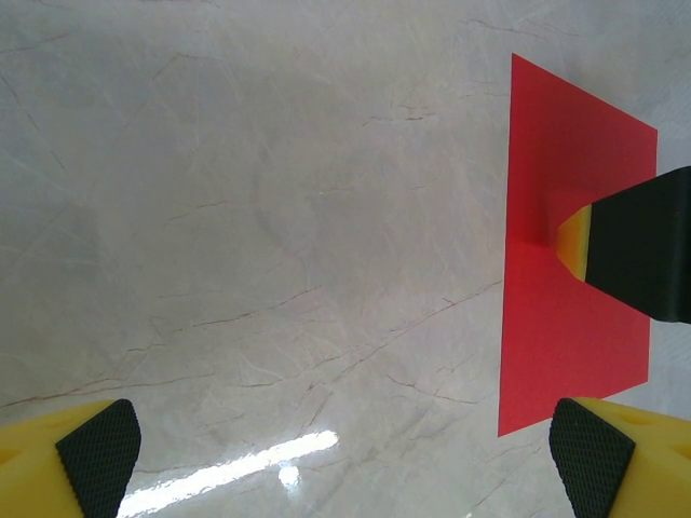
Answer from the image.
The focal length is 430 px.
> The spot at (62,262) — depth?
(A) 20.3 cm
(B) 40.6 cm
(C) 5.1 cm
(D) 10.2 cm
D
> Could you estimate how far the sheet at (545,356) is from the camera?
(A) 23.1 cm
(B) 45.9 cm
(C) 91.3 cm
A
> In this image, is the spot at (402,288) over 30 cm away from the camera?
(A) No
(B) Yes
A
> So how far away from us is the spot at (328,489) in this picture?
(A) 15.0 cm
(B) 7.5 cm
A
